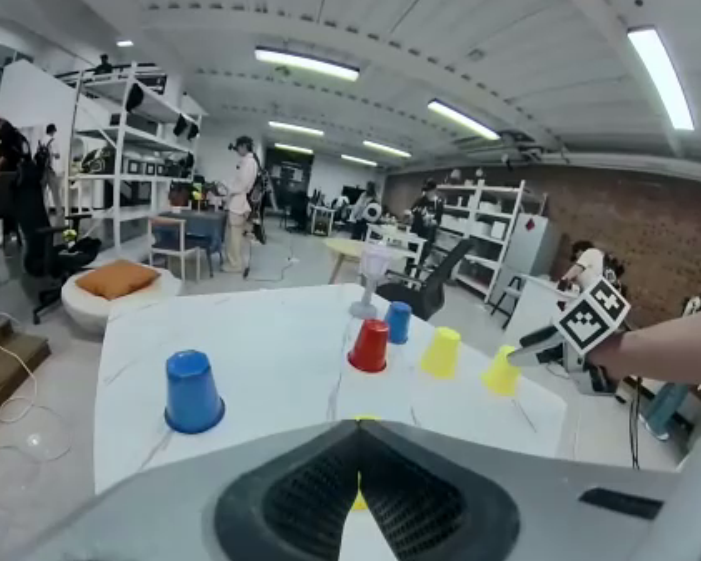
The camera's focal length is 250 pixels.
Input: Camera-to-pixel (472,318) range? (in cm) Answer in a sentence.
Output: I'd say 307 centimetres.
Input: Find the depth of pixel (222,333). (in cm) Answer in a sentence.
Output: I'd say 43 centimetres.
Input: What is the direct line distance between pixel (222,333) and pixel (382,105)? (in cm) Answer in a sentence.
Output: I'd say 491 centimetres.
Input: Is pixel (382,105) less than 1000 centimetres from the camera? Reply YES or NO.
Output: YES.
